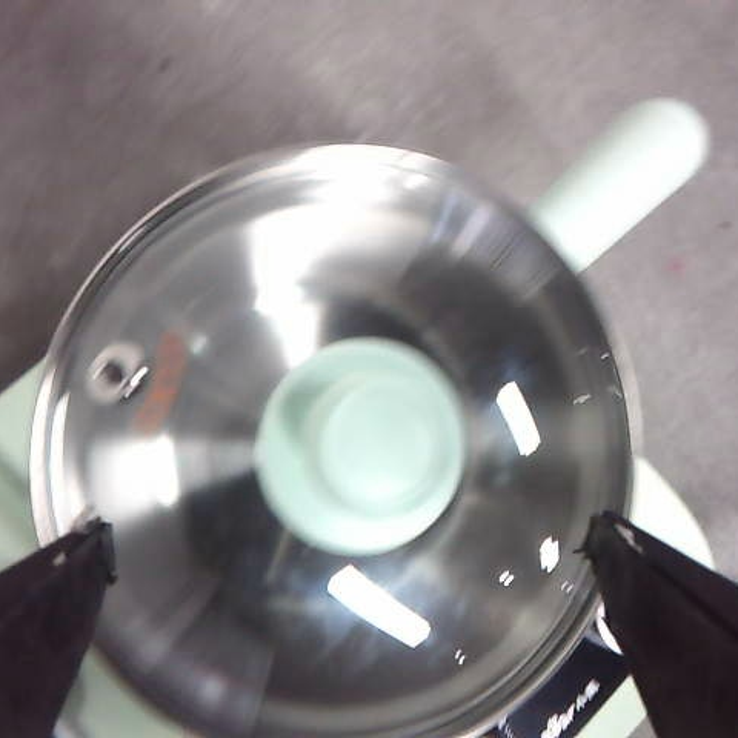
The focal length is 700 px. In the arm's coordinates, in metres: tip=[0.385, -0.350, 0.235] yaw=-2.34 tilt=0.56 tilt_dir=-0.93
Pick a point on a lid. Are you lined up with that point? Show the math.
Lid: at (332, 400)
Spot straight below the gripper: (342, 531)
Error right in the image ≈ -0.003 m
Error up in the image ≈ 0.026 m
Image right, in the arm's axes = (cos(yaw), sin(yaw)) = (cos(-2.34), sin(-2.34)) = (-0.696, -0.718)
Image up, in the arm's axes = (-sin(yaw), cos(yaw)) = (0.718, -0.696)
Move = error right * image right + error up * image up = -0.003 * (-0.696, -0.718) + 0.026 * (0.718, -0.696) = (0.021, -0.016) m
Goal = tip + move = (0.385, -0.350) + (0.021, -0.016) = (0.406, -0.366) m
Distance to move = sqrt(0.021^2 + (-0.016)^2) = 0.026 m
Lined up (within 0.02 m)? 0.026 >= 0.02, so no
